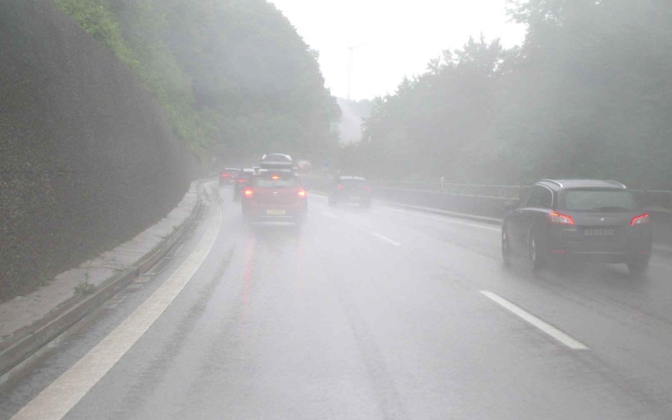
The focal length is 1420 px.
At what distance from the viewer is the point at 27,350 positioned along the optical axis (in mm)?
11414

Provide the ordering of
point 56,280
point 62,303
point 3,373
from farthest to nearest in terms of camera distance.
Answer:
point 56,280 > point 62,303 > point 3,373

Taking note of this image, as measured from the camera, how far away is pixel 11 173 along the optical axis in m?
16.2

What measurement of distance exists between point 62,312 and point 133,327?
0.71 metres

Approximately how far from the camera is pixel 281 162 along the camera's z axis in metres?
36.4

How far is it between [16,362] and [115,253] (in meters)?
11.6

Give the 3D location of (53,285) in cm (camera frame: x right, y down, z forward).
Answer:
(-326, 87, 1647)

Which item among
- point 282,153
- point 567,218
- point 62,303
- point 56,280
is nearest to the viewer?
point 62,303

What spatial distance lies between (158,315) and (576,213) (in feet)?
25.1

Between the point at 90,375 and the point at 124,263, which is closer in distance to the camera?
the point at 90,375

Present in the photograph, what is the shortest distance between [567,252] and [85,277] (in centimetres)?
692

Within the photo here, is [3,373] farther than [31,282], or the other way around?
[31,282]

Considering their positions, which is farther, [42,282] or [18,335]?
[42,282]

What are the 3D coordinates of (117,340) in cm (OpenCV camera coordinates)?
(-199, 118, 1300)

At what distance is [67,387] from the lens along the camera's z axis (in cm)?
1011

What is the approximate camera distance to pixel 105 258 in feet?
70.3

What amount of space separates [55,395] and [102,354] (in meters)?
2.08

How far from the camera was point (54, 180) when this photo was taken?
18786 millimetres

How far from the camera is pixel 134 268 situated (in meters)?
19.7

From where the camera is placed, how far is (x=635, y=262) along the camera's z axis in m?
20.2

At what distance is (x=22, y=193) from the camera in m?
16.5

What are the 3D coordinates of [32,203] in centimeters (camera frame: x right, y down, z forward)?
(-367, -8, 1724)

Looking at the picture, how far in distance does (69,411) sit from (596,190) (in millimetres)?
12741
